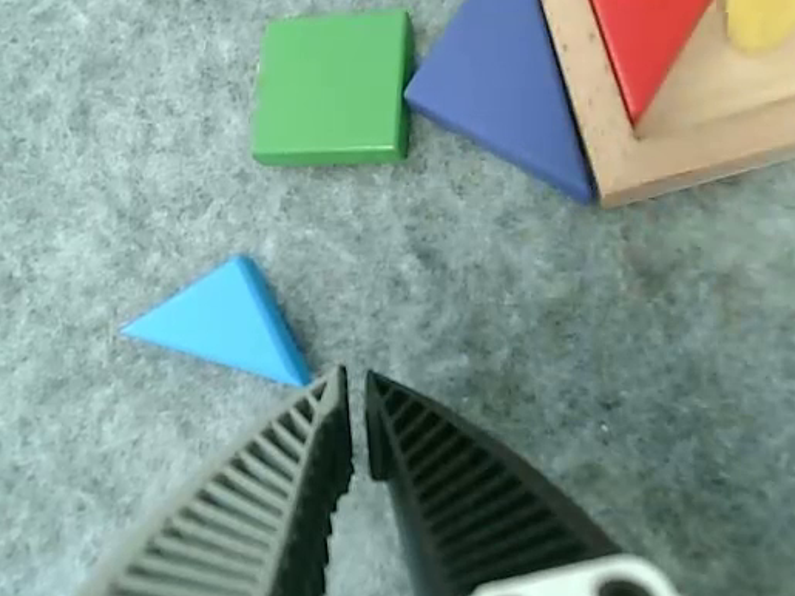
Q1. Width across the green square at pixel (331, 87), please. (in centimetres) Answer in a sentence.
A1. To fit around the green square at pixel (331, 87), the fingers should spread 3.6 cm.

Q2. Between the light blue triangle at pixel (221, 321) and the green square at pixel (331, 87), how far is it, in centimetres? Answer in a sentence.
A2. In the real scene, the green square at pixel (331, 87) and the light blue triangle at pixel (221, 321) are separated by 6.0 cm, point to point.

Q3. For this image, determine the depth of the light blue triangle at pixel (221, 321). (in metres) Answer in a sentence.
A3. The estimated depth of the light blue triangle at pixel (221, 321) from the camera is 0.163 m.

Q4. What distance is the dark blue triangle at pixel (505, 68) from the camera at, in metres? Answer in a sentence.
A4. The estimated depth of the dark blue triangle at pixel (505, 68) from the camera is 0.155 m.

